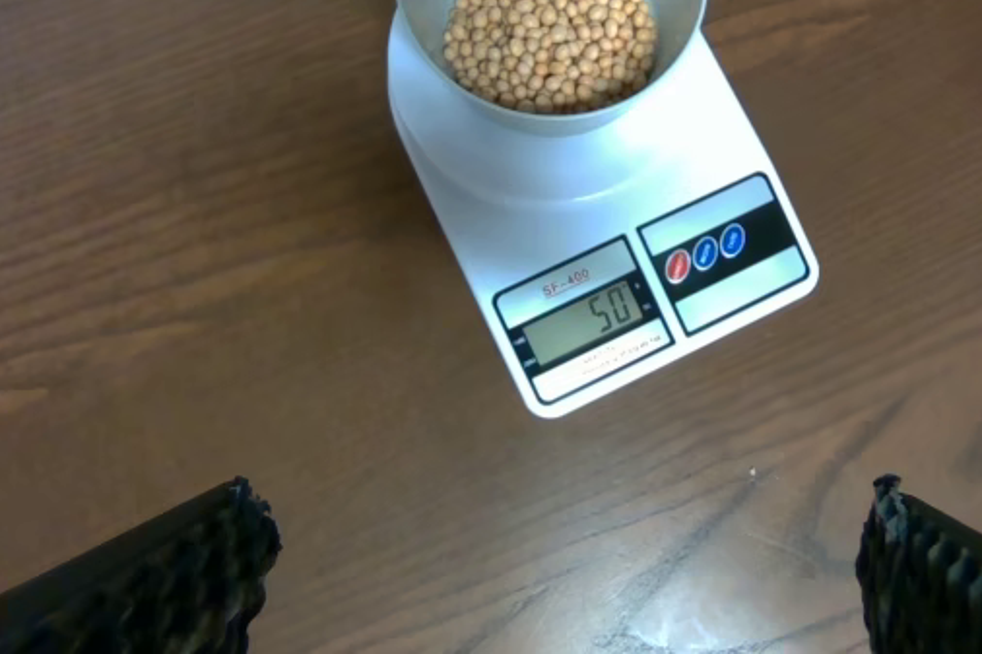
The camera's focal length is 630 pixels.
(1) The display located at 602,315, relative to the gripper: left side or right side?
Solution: From what I can see, right.
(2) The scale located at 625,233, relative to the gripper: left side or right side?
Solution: From what I can see, right.
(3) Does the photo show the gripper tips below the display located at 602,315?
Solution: Yep.
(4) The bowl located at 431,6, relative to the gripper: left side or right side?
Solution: From what I can see, left.
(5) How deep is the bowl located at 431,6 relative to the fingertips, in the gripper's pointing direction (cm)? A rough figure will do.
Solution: The bowl located at 431,6: 21cm.
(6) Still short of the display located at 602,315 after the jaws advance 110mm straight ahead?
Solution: Yep.
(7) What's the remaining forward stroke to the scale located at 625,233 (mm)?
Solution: About 203mm, forward only.
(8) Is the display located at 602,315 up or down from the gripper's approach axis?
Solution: The gripper should go down.
